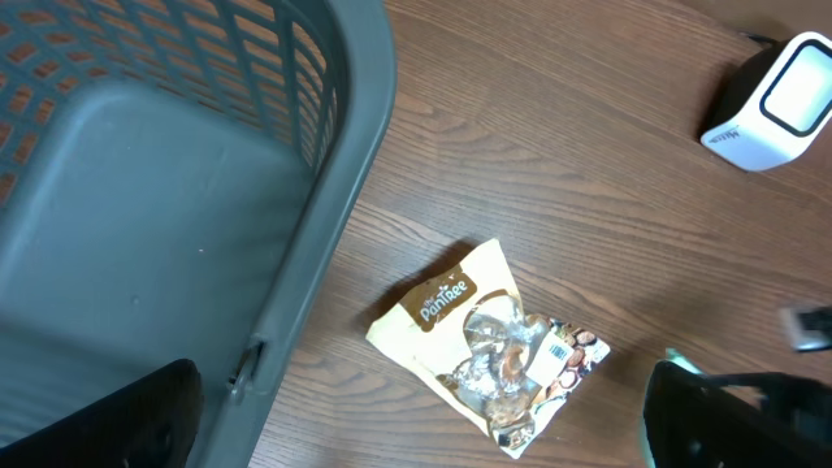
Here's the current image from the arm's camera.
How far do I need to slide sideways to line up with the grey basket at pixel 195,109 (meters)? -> Best guess: 0.206m to the left.
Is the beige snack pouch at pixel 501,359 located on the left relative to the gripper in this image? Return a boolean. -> false
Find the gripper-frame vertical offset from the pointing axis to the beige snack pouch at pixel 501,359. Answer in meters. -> Go 0.229m down.
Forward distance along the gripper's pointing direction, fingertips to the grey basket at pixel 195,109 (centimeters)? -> The grey basket at pixel 195,109 is 32.8cm ahead.
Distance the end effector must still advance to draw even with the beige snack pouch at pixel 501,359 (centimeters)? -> It's 25.8cm.
